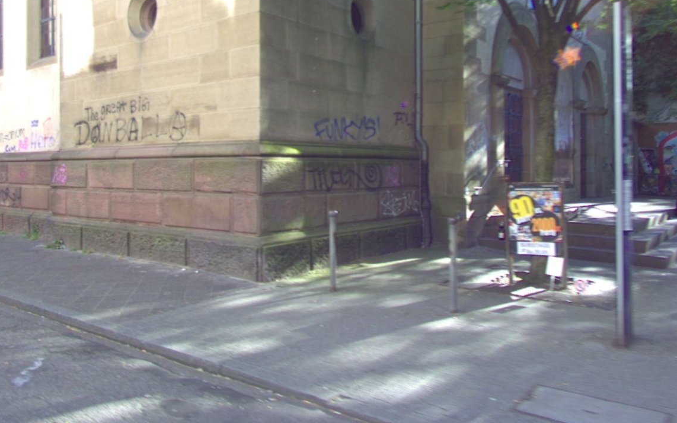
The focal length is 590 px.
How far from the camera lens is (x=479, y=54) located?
10914 millimetres

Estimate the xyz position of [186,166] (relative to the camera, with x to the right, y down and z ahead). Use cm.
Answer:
(-214, -60, 813)

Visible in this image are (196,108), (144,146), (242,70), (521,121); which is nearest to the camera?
(242,70)

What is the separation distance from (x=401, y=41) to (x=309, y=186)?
3.70m

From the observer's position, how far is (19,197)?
1200cm

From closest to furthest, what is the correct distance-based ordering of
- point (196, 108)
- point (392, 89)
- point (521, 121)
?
1. point (196, 108)
2. point (392, 89)
3. point (521, 121)

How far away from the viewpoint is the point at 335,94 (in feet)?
28.9

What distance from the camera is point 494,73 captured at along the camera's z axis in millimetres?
11466

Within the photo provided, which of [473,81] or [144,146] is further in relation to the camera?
[473,81]

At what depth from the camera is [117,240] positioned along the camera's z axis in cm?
899

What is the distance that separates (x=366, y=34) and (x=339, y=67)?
3.87 ft

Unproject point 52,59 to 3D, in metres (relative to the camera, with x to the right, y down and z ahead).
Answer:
(-6.02, -3.09, 11.68)

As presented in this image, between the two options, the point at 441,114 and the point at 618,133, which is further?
the point at 441,114

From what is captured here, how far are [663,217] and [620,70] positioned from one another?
8542 millimetres

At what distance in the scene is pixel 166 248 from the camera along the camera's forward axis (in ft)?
27.1

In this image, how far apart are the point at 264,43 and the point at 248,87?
0.59 meters

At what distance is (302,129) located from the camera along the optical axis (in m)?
8.19

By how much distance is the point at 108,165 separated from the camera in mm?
9297

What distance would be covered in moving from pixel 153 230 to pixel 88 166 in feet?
6.60

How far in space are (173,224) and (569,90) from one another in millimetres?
11428

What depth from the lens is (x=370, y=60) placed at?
955 centimetres

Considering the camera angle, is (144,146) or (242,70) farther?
(144,146)

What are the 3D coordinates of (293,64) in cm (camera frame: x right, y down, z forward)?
(-62, -196, 797)
